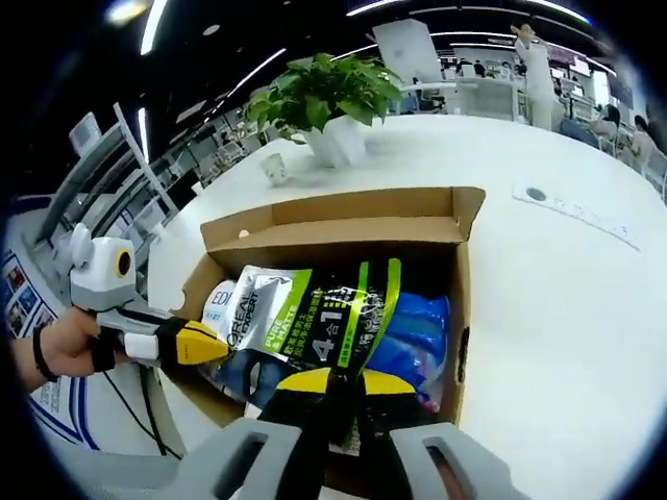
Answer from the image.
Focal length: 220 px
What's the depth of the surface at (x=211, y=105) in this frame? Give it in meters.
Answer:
3.831 m
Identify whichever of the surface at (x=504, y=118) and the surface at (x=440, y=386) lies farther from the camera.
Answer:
The surface at (x=504, y=118)
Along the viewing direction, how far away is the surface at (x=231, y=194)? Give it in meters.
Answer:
0.732 m
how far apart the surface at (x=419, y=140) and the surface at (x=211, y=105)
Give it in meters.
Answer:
6.380 m
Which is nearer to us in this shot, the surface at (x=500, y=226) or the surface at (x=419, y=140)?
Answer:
The surface at (x=500, y=226)
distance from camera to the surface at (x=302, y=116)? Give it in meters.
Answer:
0.401 m
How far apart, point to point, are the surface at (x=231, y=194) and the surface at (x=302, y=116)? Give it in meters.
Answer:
0.477 m
